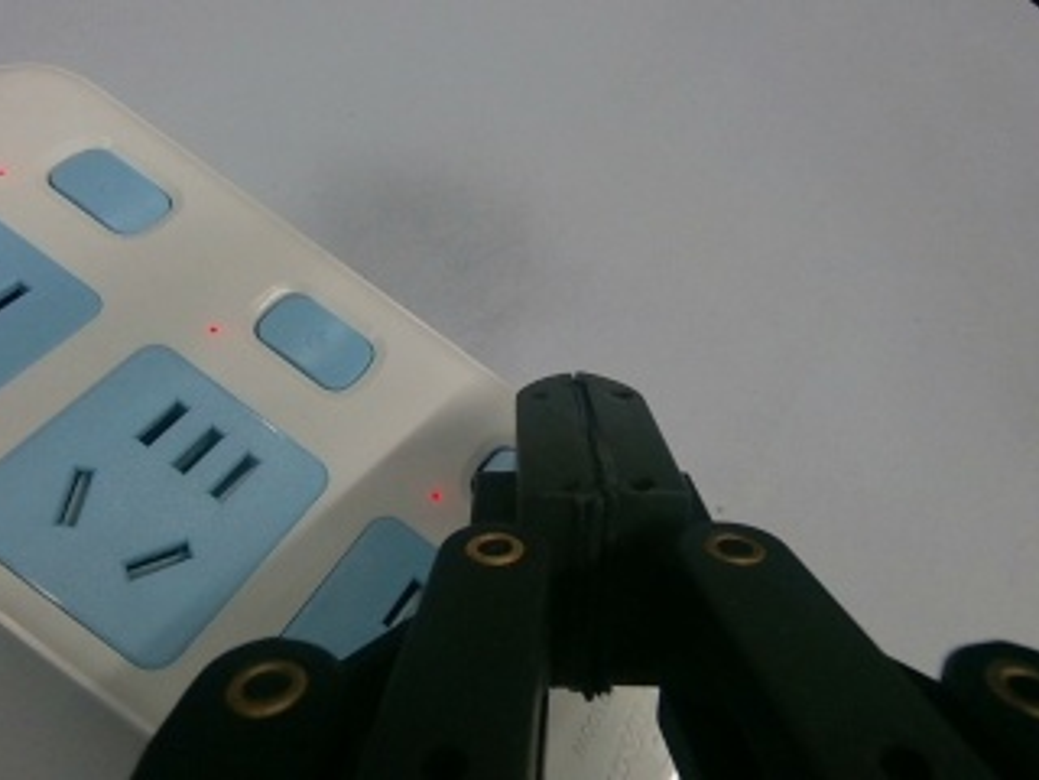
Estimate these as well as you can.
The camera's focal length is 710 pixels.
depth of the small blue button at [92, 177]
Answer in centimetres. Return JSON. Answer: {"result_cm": 11.5}
